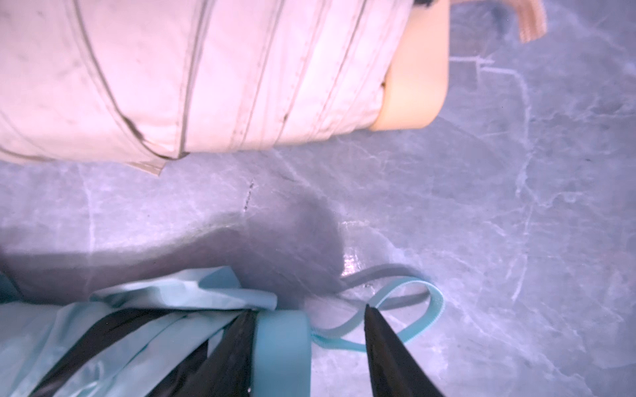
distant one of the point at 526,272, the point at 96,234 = the point at 526,272
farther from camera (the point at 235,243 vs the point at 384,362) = the point at 235,243
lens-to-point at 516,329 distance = 13.7cm
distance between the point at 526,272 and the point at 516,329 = 3.5cm
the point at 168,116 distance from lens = 6.4cm
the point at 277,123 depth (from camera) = 7.2cm
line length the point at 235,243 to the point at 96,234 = 6.4cm
